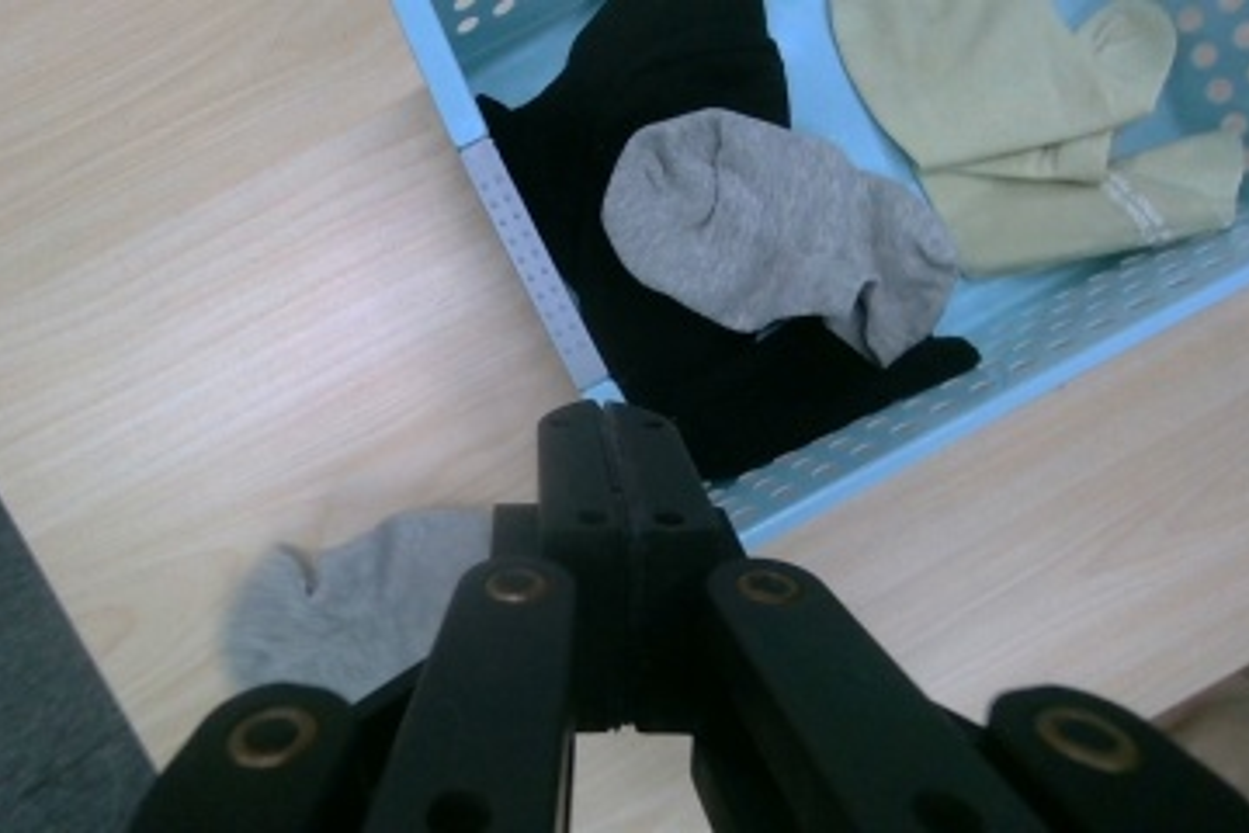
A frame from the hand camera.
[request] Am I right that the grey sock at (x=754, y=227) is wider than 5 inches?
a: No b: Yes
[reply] a
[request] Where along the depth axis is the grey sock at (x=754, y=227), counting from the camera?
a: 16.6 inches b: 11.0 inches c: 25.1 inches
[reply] b
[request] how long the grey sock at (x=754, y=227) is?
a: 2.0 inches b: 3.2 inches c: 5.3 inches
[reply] c
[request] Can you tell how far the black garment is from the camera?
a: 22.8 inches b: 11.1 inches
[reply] b
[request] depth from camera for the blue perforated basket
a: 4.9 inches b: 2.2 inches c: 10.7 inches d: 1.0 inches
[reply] c
